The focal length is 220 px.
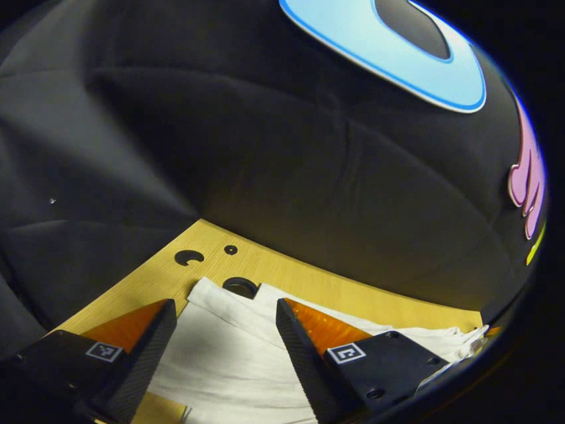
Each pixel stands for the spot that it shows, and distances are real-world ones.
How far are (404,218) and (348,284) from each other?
17.4 cm

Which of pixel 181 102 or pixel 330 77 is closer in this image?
pixel 330 77

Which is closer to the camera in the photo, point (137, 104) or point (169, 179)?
point (137, 104)

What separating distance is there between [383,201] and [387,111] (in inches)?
4.83

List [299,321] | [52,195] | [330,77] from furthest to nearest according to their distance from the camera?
[52,195], [330,77], [299,321]

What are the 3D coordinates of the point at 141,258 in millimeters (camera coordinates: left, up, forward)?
(244, -96, 305)

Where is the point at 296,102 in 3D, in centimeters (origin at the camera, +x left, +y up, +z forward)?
(-2.1, 12.7, 19.3)

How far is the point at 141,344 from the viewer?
0.066m

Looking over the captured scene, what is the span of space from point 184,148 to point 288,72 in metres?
0.179

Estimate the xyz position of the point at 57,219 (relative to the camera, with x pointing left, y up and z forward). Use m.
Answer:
(0.398, -0.018, 0.218)

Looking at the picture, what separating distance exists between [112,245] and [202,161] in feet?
0.857

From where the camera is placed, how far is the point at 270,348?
0.639 feet

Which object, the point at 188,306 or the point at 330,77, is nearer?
the point at 330,77

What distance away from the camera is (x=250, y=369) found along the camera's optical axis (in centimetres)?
16.2

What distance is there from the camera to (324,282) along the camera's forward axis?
1.116 feet

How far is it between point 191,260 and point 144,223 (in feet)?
0.458

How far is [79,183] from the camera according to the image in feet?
0.745

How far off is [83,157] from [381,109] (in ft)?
1.375

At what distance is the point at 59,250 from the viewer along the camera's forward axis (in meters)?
0.232

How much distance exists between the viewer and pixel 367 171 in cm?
22.9

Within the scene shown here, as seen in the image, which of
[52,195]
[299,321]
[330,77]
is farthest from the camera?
[52,195]

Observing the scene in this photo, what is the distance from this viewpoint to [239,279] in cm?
27.6

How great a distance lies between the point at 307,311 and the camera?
0.130m
